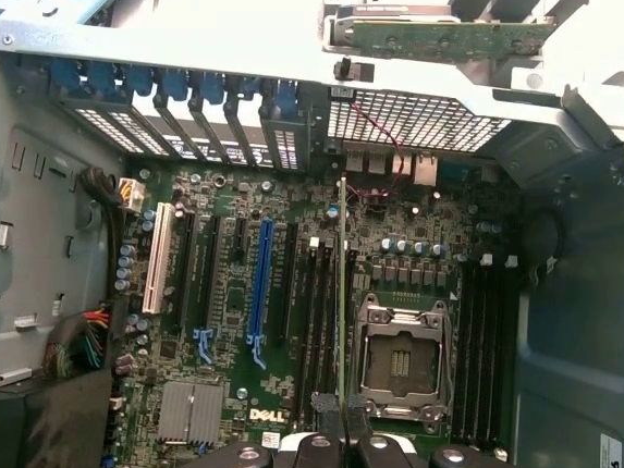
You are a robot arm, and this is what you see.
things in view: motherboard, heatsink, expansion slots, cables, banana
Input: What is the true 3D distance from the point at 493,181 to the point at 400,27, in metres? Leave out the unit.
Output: 0.136
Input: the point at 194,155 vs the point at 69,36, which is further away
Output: point at 194,155
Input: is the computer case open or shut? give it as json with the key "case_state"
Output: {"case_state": "open"}
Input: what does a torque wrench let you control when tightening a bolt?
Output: how tight it gets
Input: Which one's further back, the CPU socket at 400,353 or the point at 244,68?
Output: CPU socket at 400,353
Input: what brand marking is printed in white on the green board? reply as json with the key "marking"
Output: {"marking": "DELL"}
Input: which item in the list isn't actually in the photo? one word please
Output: banana
